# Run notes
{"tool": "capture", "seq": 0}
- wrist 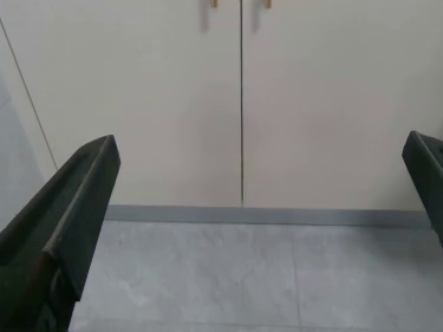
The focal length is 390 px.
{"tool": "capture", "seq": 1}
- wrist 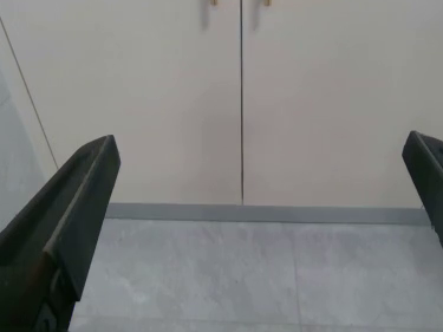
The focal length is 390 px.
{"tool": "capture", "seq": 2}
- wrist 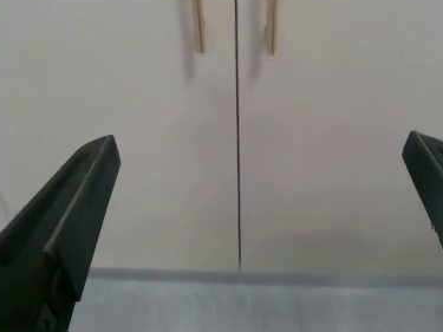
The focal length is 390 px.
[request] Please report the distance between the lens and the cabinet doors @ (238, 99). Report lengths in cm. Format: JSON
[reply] {"estimate_cm": 51}
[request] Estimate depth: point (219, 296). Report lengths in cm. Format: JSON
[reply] {"estimate_cm": 87}
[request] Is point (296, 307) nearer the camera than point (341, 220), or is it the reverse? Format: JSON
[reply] {"estimate": "point (341, 220)"}
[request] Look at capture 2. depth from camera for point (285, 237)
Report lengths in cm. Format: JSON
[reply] {"estimate_cm": 70}
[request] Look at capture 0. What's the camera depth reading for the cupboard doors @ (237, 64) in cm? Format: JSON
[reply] {"estimate_cm": 68}
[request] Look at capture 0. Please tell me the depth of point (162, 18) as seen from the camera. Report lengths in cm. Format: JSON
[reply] {"estimate_cm": 63}
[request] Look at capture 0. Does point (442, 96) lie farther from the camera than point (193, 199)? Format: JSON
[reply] {"estimate": false}
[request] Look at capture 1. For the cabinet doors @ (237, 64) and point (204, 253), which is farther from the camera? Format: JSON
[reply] {"estimate": "point (204, 253)"}
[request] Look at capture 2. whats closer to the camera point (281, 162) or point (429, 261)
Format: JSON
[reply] {"estimate": "point (281, 162)"}
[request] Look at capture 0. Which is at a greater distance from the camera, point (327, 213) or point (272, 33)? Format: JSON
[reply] {"estimate": "point (327, 213)"}
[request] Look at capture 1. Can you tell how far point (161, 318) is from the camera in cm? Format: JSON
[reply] {"estimate_cm": 86}
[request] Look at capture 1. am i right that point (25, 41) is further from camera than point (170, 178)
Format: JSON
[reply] {"estimate": false}
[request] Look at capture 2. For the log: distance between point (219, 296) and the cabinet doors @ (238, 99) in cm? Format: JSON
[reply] {"estimate_cm": 53}
